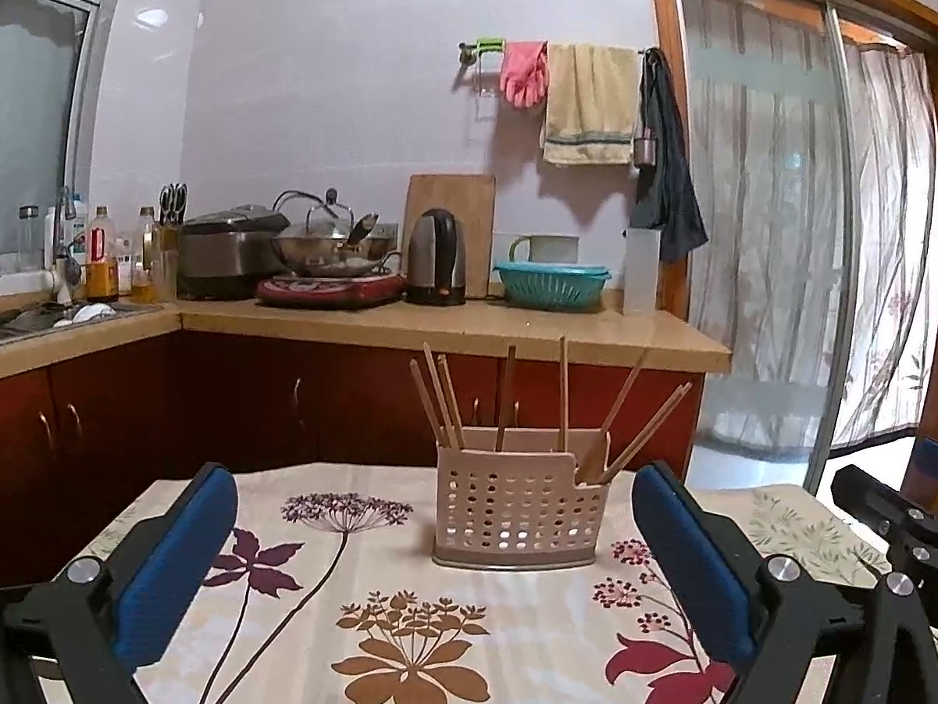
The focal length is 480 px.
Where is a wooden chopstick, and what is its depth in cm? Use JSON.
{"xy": [672, 402], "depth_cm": 39.8}
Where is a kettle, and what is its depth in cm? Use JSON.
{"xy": [434, 253], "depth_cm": 111.5}
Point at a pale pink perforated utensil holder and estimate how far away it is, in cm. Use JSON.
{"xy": [512, 507], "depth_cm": 46.2}
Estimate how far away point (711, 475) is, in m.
1.51
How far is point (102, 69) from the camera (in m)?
1.13
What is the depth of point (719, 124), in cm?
134.2
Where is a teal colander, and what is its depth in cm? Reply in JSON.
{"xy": [534, 285], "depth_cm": 110.4}
